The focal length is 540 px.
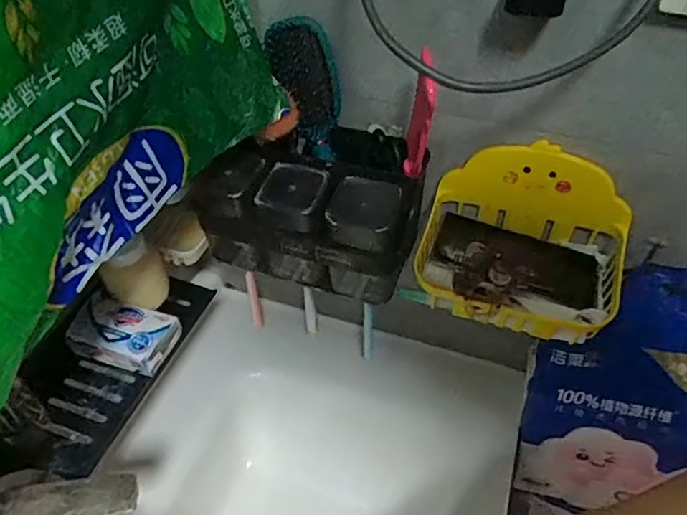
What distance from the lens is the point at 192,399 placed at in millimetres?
760

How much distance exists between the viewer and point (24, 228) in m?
0.304

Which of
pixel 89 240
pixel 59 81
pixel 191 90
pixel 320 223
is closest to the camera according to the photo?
pixel 59 81

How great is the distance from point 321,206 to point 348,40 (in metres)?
0.165

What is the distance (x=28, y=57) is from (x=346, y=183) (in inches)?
11.55

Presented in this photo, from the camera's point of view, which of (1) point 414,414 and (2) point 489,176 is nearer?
(2) point 489,176

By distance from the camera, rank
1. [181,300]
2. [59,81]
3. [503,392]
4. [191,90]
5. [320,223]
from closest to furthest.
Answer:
[59,81]
[191,90]
[320,223]
[181,300]
[503,392]

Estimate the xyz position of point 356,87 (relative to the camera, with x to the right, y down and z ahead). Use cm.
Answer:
(1.3, -17.3, 54.9)

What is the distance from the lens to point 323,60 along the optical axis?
506mm

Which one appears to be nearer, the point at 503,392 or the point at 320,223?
the point at 320,223

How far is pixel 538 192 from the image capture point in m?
0.544

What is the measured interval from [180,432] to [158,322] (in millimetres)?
248

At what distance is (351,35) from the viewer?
514 millimetres

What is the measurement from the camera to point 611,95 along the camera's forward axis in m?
0.480

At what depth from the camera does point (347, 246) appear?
508 mm

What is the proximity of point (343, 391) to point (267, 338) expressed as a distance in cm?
13.0

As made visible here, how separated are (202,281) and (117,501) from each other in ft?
1.321

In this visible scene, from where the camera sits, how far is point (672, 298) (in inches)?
21.50

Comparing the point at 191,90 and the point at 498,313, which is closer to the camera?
the point at 191,90

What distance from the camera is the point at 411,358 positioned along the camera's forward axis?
2.475 feet

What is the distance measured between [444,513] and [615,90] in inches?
21.57

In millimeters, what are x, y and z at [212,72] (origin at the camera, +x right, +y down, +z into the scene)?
(-108, -153, 446)

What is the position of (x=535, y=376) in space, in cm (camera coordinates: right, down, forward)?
(22.1, 13.7, 62.5)
